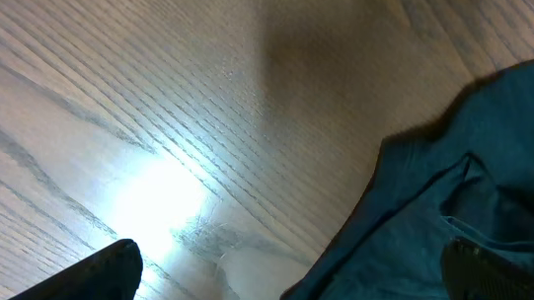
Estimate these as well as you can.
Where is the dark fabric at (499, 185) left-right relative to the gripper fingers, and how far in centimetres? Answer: About 16.6 cm to the right, I think.
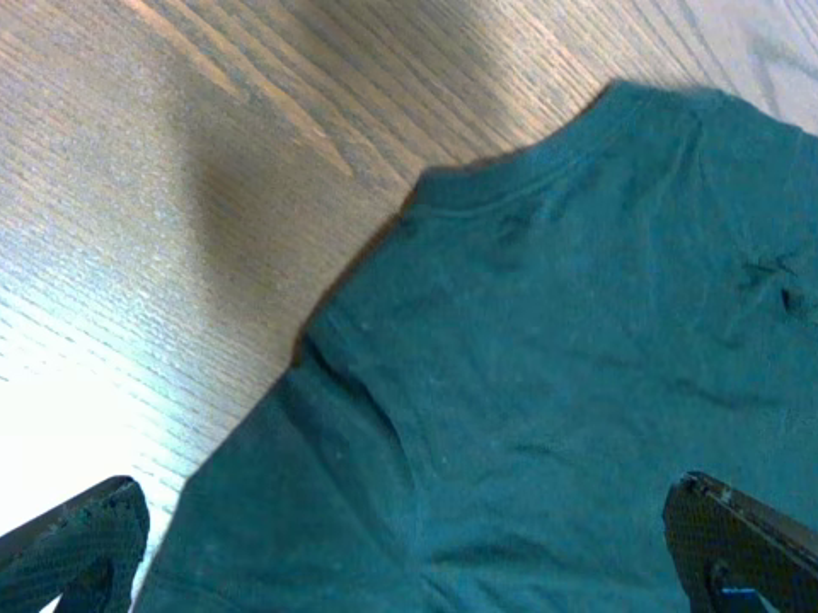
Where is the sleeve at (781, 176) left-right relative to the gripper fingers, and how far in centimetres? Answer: About 27.6 cm to the right, I think.
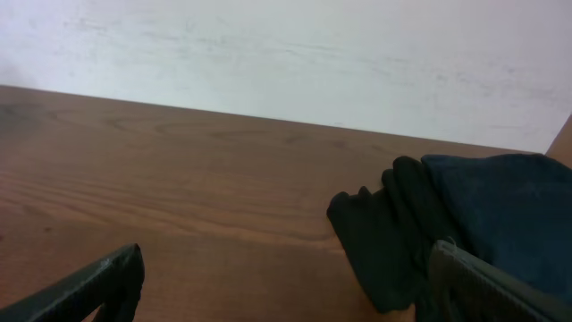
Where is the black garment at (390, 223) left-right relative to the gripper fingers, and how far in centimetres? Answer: About 12.7 cm to the right, I think.
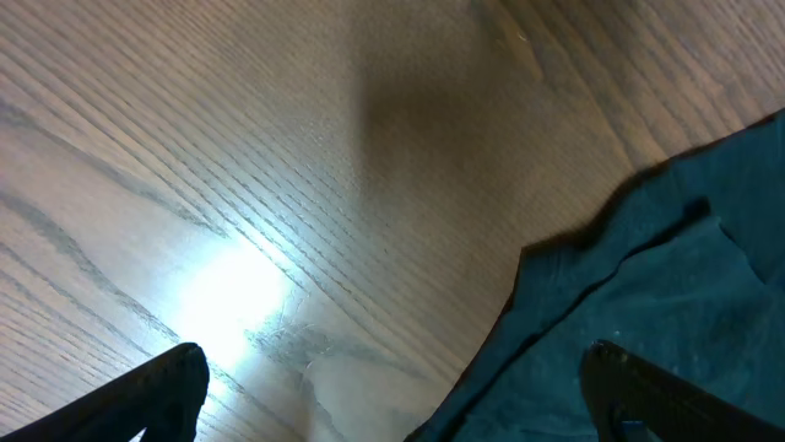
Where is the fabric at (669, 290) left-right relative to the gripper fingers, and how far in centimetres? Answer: About 17.8 cm to the right, I think.
